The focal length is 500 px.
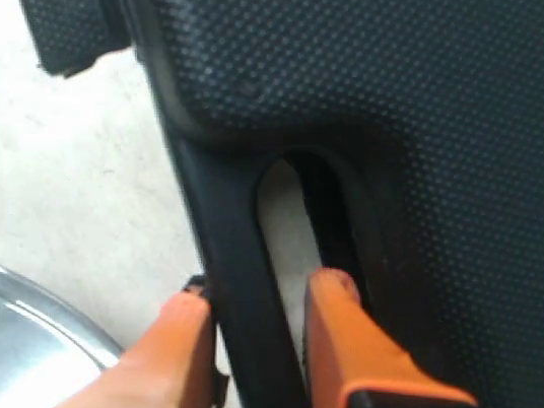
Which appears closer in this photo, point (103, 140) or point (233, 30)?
point (233, 30)

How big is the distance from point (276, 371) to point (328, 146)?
4.5cm

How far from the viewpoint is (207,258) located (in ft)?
0.316

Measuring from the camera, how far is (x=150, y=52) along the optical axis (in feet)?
0.282

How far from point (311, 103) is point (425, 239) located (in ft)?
0.112

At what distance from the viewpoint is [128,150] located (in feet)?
0.609

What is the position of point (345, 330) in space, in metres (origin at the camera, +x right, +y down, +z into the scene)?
(0.013, 0.023, 0.091)

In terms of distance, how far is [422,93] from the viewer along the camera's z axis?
3.66 inches

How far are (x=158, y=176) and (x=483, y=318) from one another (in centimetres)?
12.6

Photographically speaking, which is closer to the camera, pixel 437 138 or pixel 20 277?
pixel 437 138

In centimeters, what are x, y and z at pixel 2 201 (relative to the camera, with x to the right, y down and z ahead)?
(-9.9, -0.1, 18.5)

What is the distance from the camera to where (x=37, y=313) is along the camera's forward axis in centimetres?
17.9

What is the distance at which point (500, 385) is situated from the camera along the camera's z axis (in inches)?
3.92

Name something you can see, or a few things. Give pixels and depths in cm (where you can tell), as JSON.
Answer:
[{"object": "latch", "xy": [65, 11]}, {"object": "handle", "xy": [238, 250], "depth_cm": 9.6}]

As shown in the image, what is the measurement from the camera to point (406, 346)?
0.101 m

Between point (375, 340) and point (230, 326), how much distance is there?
0.027m

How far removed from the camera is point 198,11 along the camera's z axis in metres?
0.082
